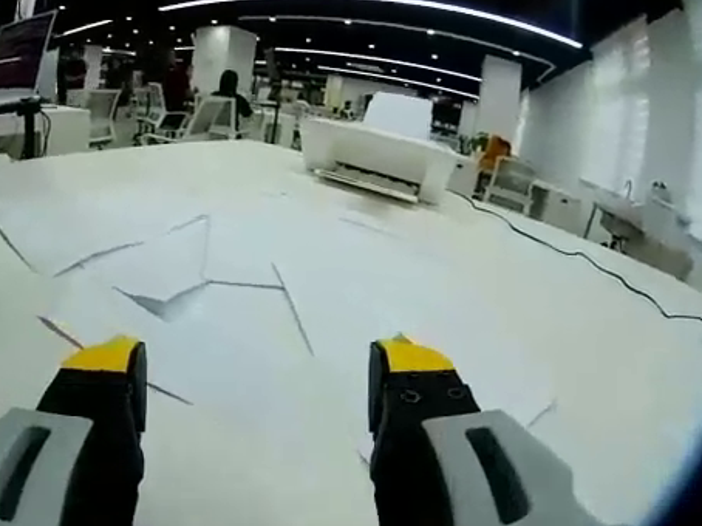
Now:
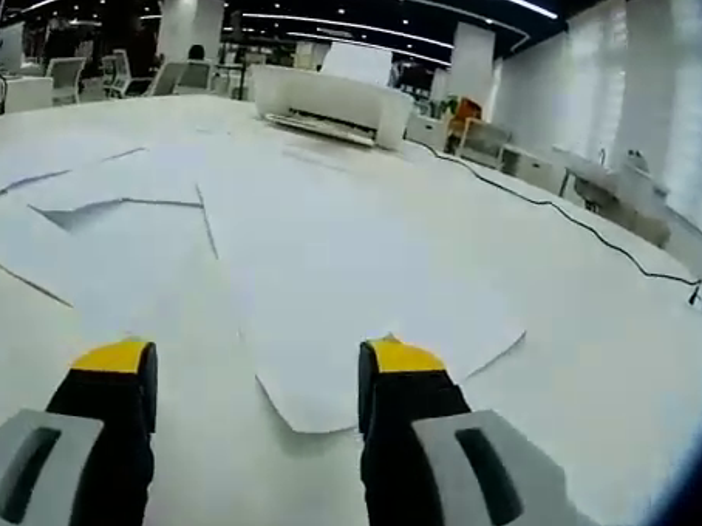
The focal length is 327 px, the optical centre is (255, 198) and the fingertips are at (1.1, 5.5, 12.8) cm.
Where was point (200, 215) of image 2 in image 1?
[283, 299]
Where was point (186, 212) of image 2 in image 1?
[267, 294]
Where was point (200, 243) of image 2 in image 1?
[288, 327]
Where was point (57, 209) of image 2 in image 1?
[142, 292]
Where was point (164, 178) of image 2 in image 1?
[238, 254]
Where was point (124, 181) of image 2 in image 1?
[199, 257]
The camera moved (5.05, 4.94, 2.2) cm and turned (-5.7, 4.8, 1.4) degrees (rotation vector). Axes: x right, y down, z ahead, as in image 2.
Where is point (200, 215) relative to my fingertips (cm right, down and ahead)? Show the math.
In image 1: (283, 299)
Lens distortion: small
Without the rotation = (283, 299) rotated by (5.7, -4.8, -1.4) degrees = (257, 264)
Disparity in x = 257 - 200 = 57 px
Pixels from centre = 257 - 255 = 2 px
Depth = (focal length × move right - pixels from centre × move ahead) / disparity = (327 × 5.05 - 2 × 2.2) / 57 = (1651.35 - 4.4) / 57 = 1646.95 / 57 = 28.9 cm
Right of the camera = (x - centre x) × depth / focal length = (200 - 255) × 28.9 / 327 = -4.9 cm
Down from the camera = (y - centre y) × depth / focal length = (215 - 198) × 28.9 / 327 = 1.5 cm
Offset = (right, down, depth) - fingertips = (-4.9, 1.5, 28.9) - (1.1, 5.5, 12.8) = (-6.0, -4.0, 16.1) cm
Would the fingertips close on that exact spot? no
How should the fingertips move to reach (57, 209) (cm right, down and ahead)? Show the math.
In image 1: (142, 292)
Lens distortion: too large to triangulate
Depth ≈ 25.0 cm
Right of the camera ≈ -17.4 cm
Down from the camera ≈ 1.0 cm
Offset = (right, down, depth) - fingertips = (-17.4, 1.0, 25.0) - (1.1, 5.5, 12.8) = (-18.5, -4.5, 12.2) cm
Would the fingertips close on that exact spot? no
